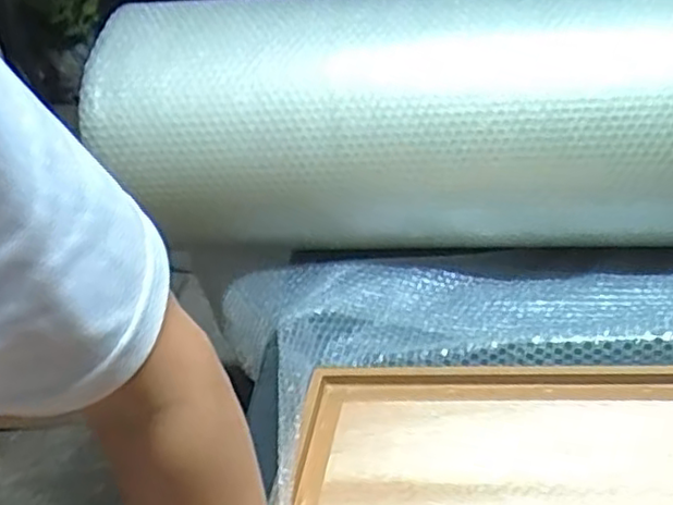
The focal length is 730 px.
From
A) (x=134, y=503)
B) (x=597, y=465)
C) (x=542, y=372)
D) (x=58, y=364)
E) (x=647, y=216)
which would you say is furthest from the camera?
(x=647, y=216)

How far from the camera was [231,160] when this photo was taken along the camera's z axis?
85.0 centimetres

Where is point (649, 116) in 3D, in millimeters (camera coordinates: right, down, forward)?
(336, -145, 769)

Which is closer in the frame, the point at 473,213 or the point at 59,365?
the point at 59,365

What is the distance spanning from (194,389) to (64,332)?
0.249 feet

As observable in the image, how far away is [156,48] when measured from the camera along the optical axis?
905 millimetres

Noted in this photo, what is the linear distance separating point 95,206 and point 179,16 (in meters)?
0.695

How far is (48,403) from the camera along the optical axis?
317 mm

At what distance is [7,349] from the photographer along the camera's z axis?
11.48 inches

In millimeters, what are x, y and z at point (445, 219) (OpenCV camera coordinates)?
(130, -38, 856)

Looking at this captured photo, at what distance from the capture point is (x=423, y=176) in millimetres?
829

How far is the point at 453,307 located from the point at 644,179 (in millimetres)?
259

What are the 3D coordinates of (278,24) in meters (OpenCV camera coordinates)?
(-0.066, -0.270, 0.908)

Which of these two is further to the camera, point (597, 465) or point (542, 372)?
point (542, 372)

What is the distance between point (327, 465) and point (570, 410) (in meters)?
0.246

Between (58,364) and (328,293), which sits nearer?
(58,364)

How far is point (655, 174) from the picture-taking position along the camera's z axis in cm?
78.4

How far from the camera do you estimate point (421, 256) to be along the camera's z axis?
0.938 m

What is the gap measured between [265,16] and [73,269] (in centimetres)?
69.2

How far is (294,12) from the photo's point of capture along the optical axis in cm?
92.7

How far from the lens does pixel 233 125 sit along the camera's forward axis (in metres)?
0.847

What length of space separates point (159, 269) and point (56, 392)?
0.070 m

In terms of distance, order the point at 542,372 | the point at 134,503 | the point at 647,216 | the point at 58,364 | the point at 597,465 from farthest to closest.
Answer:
the point at 647,216, the point at 542,372, the point at 597,465, the point at 134,503, the point at 58,364
